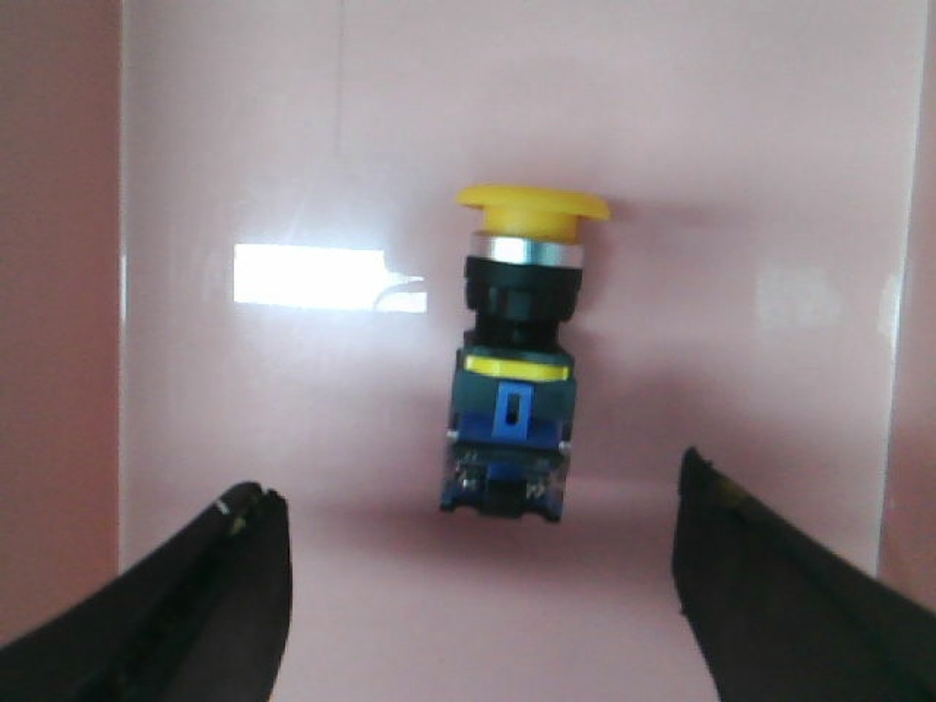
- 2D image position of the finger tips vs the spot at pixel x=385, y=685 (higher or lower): higher
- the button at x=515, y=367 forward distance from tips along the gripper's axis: 5.1 centimeters
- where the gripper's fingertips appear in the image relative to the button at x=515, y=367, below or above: below
